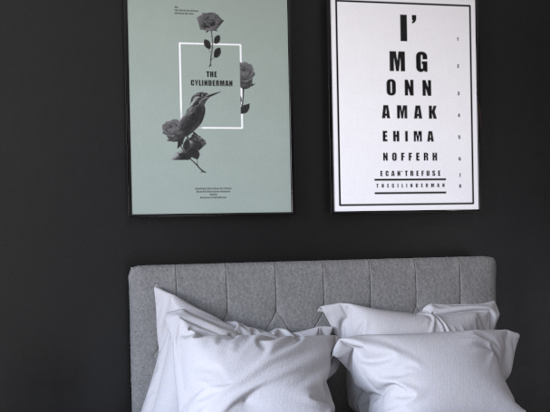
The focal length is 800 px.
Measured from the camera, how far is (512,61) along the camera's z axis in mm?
4213

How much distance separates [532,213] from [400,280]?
0.88 m

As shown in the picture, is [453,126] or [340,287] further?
[453,126]

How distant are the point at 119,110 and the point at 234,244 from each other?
828 mm

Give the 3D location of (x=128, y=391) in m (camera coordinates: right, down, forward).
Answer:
(-0.68, 0.86, 3.67)

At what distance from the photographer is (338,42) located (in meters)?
3.94

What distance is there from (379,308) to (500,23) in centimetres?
161

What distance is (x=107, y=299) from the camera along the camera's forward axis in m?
3.67

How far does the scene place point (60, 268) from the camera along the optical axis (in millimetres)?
3623

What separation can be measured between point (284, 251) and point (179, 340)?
2.64 ft

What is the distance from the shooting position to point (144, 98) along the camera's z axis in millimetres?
3700

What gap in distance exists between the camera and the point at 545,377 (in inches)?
165

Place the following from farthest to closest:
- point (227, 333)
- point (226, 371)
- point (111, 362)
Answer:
point (111, 362) > point (227, 333) > point (226, 371)

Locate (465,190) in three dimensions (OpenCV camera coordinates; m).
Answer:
(0.95, -0.07, 4.07)

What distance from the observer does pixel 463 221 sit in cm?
411

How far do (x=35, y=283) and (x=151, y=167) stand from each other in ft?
2.46

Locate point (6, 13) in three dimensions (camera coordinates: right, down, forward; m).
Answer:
(-1.21, -0.87, 3.62)

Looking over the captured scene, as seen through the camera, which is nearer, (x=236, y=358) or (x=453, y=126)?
(x=236, y=358)

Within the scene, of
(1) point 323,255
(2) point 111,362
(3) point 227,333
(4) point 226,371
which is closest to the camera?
(4) point 226,371

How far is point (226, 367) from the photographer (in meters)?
3.11

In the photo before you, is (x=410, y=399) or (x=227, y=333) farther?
(x=227, y=333)

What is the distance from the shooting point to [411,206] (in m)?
3.99

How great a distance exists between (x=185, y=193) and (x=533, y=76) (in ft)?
6.28
